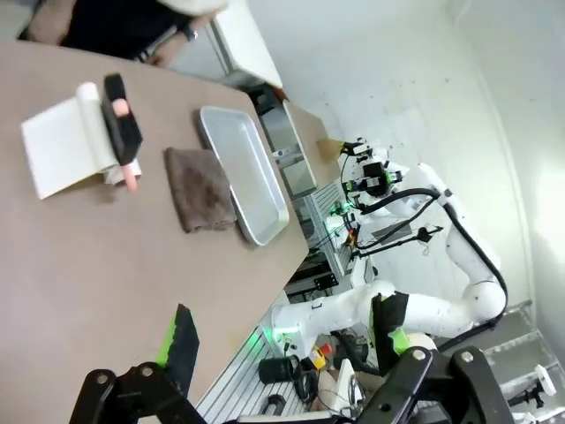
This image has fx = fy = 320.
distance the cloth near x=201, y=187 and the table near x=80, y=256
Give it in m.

0.30 metres.

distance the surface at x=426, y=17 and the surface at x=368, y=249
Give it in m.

2.97 metres.

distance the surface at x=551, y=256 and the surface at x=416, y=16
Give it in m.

3.17 metres.

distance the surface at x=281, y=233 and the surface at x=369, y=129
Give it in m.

3.06 metres.

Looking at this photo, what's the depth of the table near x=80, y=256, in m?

0.33 metres.

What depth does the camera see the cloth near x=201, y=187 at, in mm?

602 millimetres.

